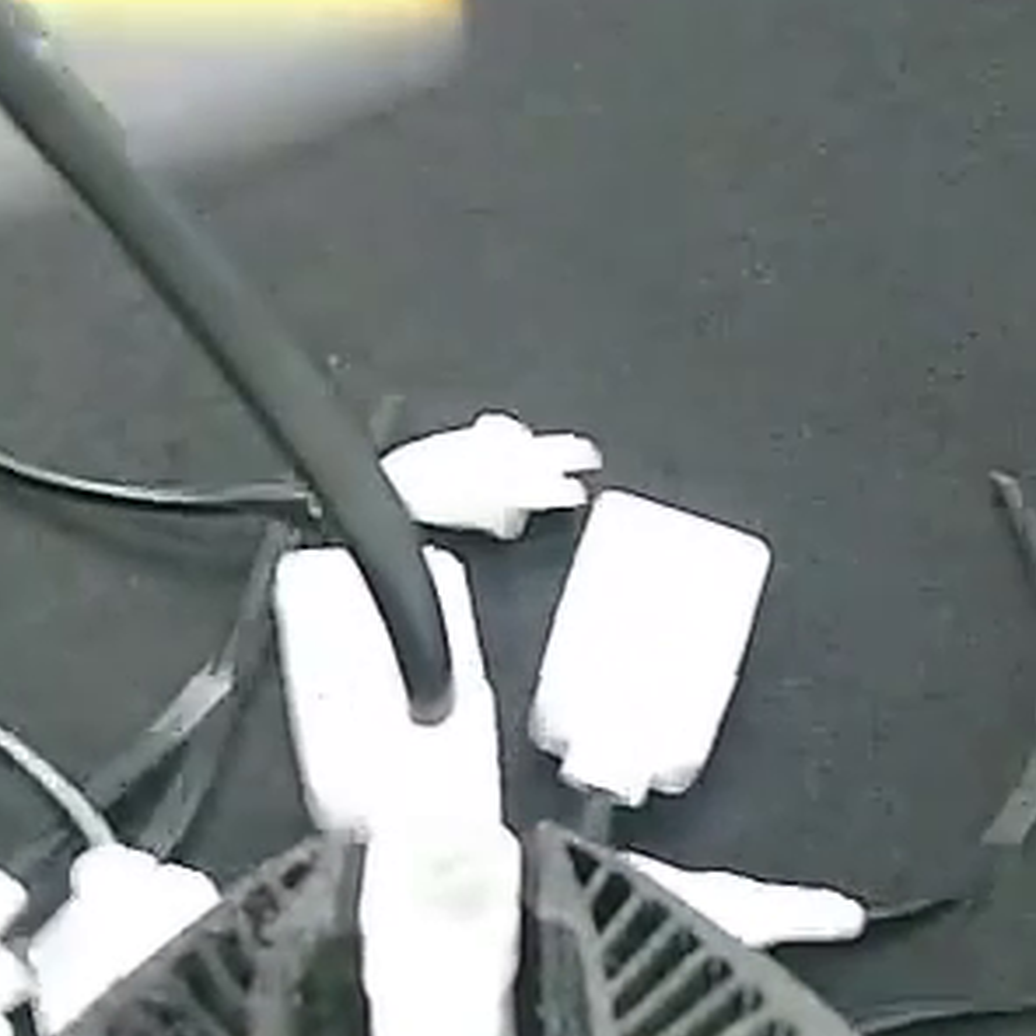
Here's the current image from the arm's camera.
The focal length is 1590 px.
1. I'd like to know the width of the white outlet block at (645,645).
About 3.5 cm.
